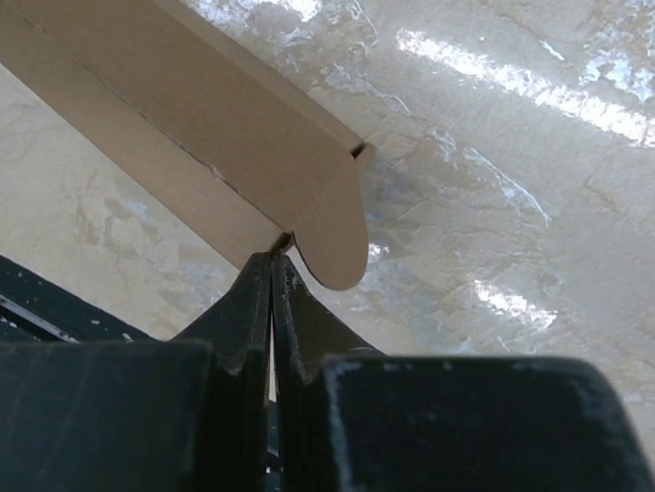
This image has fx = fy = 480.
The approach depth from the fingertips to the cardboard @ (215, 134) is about two centimetres.
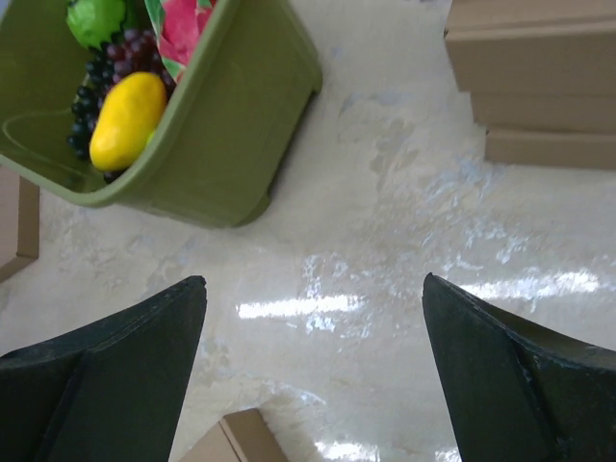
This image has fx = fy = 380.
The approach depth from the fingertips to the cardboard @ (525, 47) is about eleven centimetres.
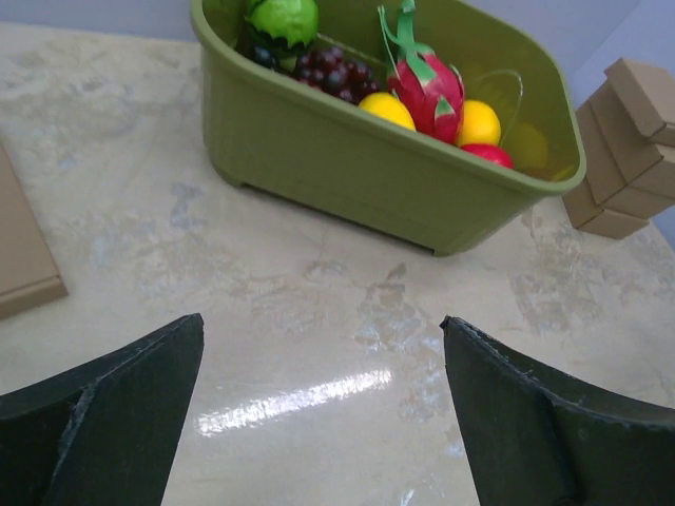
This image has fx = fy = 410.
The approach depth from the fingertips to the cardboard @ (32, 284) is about eleven centimetres.
